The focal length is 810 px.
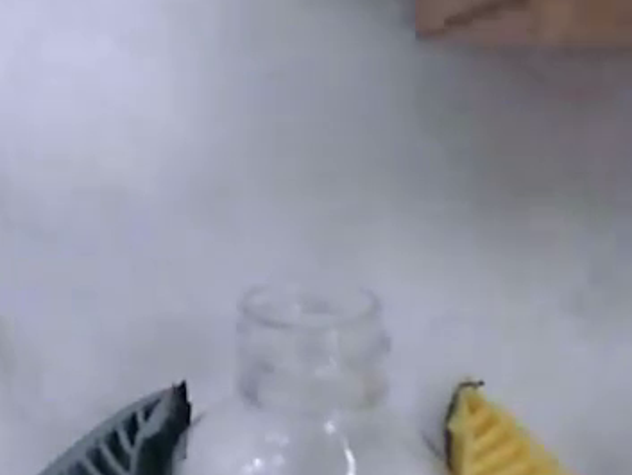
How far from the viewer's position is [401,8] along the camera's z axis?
131mm

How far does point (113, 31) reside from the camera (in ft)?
0.426

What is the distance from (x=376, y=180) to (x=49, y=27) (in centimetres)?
5.8

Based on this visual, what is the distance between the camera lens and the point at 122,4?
0.129m

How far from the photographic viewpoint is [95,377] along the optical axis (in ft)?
0.455

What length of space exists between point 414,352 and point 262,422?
3.3 centimetres

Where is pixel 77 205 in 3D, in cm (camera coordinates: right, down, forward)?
(-4.0, -0.5, 13.4)

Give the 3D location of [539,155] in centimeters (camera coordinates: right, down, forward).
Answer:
(3.6, -1.3, 13.5)

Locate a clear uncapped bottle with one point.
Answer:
(312, 343)

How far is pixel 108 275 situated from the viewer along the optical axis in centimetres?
13.6

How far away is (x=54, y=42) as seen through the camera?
0.130 m

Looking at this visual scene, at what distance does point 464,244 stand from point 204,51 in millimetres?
53

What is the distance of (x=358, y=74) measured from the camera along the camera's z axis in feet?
0.434

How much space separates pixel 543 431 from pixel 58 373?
0.086m

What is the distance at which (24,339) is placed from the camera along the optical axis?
0.137m
